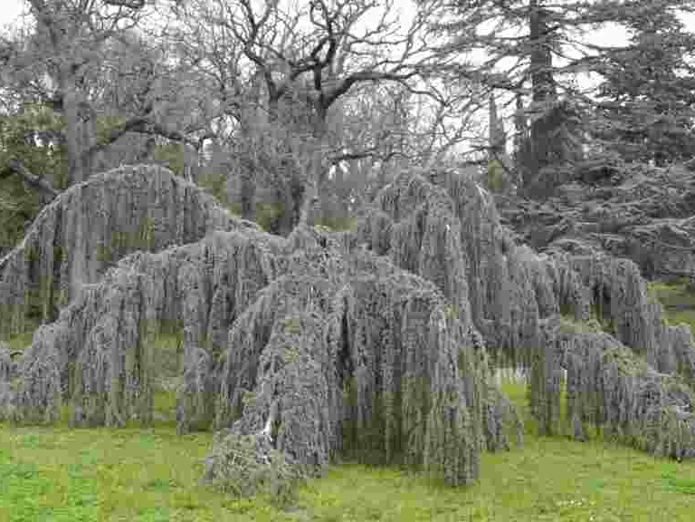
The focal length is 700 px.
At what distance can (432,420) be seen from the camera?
14.8 ft

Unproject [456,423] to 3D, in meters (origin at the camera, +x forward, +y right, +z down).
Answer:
(4.44, 0.69, 1.03)

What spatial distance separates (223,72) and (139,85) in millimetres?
2055

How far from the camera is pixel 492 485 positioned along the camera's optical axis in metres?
4.81

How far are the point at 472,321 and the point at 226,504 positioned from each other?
9.81 ft

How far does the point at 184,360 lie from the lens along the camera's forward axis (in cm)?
604

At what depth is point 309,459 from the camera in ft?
15.3

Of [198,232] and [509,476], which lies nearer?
[509,476]

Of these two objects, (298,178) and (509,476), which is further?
(298,178)

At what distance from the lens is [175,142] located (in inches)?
695

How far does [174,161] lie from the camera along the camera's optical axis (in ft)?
59.5

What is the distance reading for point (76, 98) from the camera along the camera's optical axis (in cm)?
1402

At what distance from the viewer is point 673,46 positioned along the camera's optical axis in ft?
55.1

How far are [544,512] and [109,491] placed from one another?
2749 millimetres

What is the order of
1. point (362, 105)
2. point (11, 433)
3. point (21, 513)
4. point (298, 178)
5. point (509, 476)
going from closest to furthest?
point (21, 513) → point (509, 476) → point (11, 433) → point (298, 178) → point (362, 105)

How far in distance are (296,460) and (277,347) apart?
786 millimetres

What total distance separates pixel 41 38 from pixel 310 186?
6.34 m

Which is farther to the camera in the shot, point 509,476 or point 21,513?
point 509,476

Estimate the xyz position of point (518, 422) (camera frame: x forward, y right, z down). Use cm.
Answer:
(573, 140, 133)

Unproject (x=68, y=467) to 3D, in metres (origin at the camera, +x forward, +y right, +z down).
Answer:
(5.05, -2.00, 1.48)

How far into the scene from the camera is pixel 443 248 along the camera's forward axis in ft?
19.5

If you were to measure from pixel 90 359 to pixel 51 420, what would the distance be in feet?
2.43

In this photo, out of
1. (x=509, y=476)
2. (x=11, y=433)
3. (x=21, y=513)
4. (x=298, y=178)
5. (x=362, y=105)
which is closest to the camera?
(x=21, y=513)
